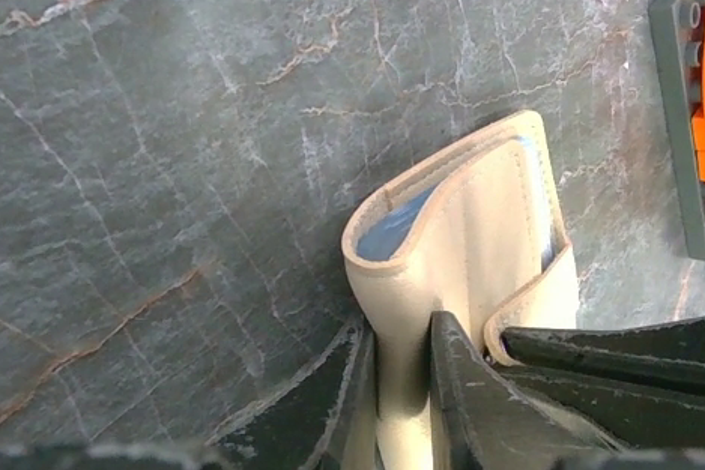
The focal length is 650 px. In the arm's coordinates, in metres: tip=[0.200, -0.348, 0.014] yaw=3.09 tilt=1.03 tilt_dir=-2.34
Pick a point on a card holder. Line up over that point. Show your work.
Card holder: at (454, 238)
Where the gripper would land: (401, 328)
Gap right in the image ≈ 0.010 m
Gap up in the image ≈ 0.021 m
Image right, in the arm's axes = (cos(yaw), sin(yaw)) = (cos(3.09), sin(3.09)) = (-0.999, 0.052)
Image up, in the arm's axes = (-sin(yaw), cos(yaw)) = (-0.052, -0.999)
Move = gap right × image right + gap up × image up = 0.010 × (-0.999, 0.052) + 0.021 × (-0.052, -0.999) = (-0.011, -0.020) m
Goal = tip + move = (0.200, -0.348) + (-0.011, -0.020) = (0.189, -0.368) m
Length of the move = √((-0.011)² + (-0.020)²) = 0.023 m
Lined up before the move (within 0.02 m)? 0.023 ≥ 0.02, so no
